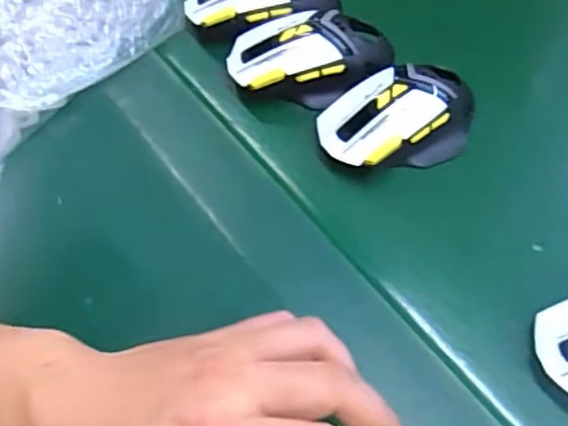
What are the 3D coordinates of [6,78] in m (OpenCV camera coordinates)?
(-0.185, -0.090, 0.426)

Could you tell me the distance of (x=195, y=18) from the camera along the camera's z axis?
0.48m

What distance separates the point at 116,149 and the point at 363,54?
0.19 m

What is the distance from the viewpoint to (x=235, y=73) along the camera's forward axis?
45.0 centimetres

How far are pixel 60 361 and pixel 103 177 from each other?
18.2 centimetres

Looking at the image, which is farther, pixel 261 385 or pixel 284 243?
pixel 284 243

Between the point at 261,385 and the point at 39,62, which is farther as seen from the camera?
the point at 39,62

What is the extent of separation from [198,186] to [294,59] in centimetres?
11.1

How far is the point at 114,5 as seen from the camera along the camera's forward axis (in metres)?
0.47

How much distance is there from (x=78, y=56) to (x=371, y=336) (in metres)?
0.28

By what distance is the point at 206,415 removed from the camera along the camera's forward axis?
243mm

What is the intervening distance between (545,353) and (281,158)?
0.696 feet

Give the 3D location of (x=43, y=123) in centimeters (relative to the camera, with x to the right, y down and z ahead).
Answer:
(-16.6, -6.2, 44.1)

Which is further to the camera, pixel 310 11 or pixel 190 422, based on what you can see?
pixel 310 11

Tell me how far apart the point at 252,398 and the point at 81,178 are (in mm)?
240

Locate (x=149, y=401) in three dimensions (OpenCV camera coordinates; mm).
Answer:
(-54, 75, 252)

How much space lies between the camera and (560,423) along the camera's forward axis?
33.4 cm

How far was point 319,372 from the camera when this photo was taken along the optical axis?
0.26 metres

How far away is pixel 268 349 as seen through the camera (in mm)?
272

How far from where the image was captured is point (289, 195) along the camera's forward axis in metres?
0.42

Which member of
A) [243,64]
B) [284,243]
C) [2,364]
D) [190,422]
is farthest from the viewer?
[243,64]

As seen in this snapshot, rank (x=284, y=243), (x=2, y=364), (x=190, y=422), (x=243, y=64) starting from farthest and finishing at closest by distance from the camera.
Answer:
(x=243, y=64), (x=284, y=243), (x=2, y=364), (x=190, y=422)

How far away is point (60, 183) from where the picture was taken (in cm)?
42.7
